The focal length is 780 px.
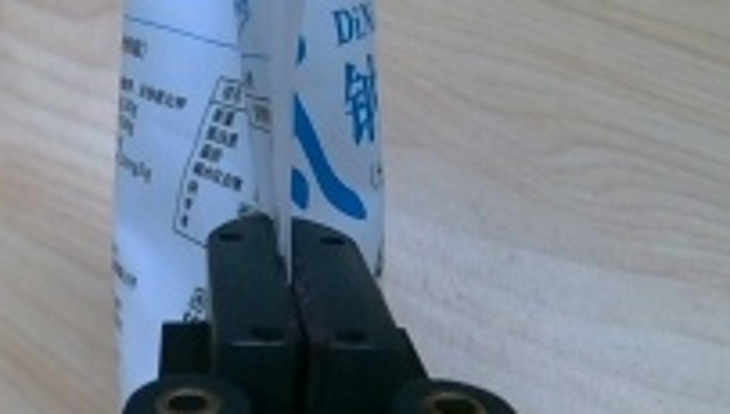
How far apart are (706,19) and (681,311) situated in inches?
3.95

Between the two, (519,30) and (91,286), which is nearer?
(91,286)

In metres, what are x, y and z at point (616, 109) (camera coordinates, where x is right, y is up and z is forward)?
(0.074, 0.029, 0.258)

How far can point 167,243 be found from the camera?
13.7cm

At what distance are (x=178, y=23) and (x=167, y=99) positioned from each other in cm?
1.2

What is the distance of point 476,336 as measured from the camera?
0.725 feet

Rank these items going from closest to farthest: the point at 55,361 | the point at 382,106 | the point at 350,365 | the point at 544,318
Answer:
1. the point at 350,365
2. the point at 55,361
3. the point at 544,318
4. the point at 382,106

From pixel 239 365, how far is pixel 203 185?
5.7 centimetres

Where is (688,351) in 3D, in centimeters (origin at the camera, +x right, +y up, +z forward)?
(8.4, -3.9, 22.6)

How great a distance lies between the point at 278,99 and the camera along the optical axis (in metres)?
0.10

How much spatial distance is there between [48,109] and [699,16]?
0.685 ft

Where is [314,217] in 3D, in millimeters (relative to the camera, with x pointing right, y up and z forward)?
(-8, -2, 123)

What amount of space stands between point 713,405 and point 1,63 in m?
0.23

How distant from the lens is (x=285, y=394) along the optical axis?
0.08m

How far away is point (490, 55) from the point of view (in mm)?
262

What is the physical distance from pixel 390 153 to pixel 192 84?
124 millimetres

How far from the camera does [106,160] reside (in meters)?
0.23

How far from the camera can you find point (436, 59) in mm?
259

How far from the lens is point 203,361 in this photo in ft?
0.29

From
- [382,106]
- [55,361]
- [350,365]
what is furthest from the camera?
[382,106]

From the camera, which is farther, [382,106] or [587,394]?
[382,106]

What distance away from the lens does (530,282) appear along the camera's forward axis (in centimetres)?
22.9

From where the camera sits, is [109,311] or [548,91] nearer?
[109,311]
